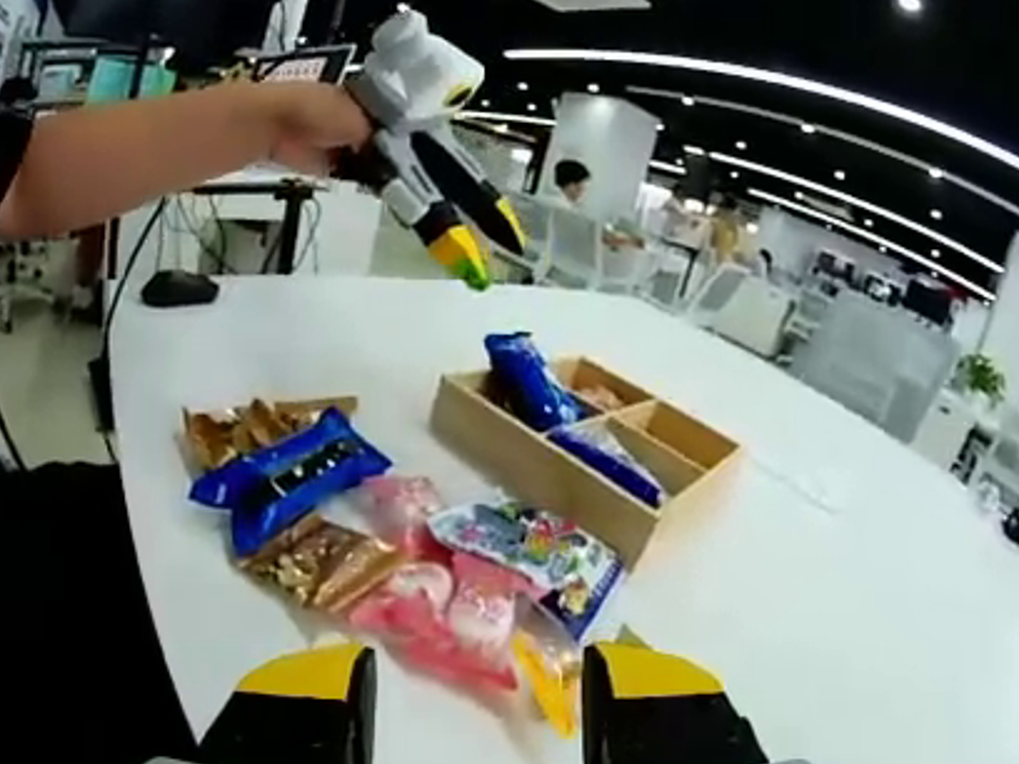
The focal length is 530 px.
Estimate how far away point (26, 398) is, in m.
1.417
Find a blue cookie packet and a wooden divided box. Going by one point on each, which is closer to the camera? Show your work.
Blue cookie packet: pixel (275, 485), depth ≈ 25.7 cm
Wooden divided box: pixel (565, 493), depth ≈ 34.5 cm
Compare the depths: 25.7 < 34.5
Closer to the camera: blue cookie packet
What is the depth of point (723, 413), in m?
0.659
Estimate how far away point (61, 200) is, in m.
0.246
